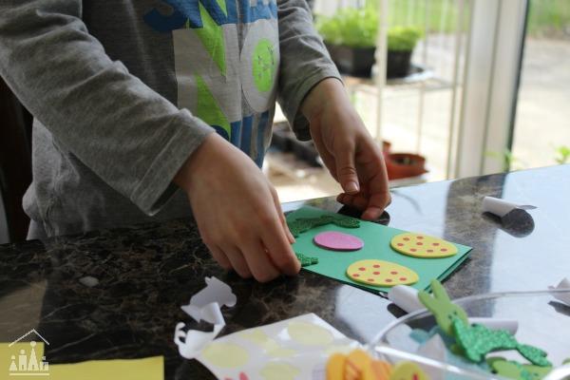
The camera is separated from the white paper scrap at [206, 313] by 29 inches.
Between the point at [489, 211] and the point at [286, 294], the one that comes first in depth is the point at [286, 294].
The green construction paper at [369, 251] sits 33 inches from the camera.
